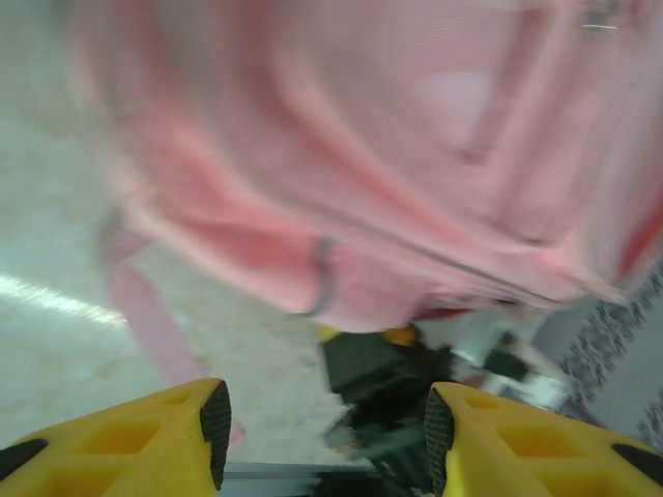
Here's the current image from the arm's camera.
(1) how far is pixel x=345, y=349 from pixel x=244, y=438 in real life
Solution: My estimate is 15.8 cm.
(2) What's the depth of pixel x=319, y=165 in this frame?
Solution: Depth: 14.4 cm.
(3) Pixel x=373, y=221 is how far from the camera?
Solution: 15.9 cm or so.
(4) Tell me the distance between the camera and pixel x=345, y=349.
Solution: 26.0 cm, roughly.
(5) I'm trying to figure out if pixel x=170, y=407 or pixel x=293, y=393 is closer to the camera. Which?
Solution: Pretty sure it's pixel x=170, y=407.
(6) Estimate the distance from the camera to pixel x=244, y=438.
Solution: Depth: 35.1 cm.
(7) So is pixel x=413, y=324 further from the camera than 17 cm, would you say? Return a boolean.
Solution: True
